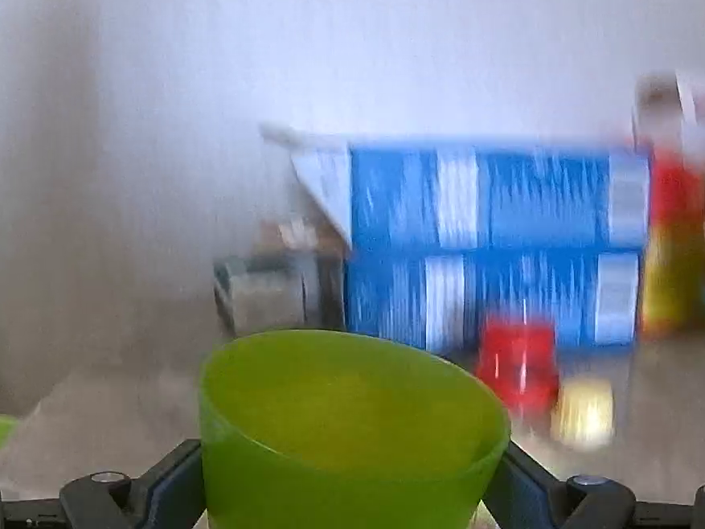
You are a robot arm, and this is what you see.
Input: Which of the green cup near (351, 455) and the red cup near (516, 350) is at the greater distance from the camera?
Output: red cup
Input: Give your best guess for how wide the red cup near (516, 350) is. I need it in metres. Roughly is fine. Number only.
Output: 0.06
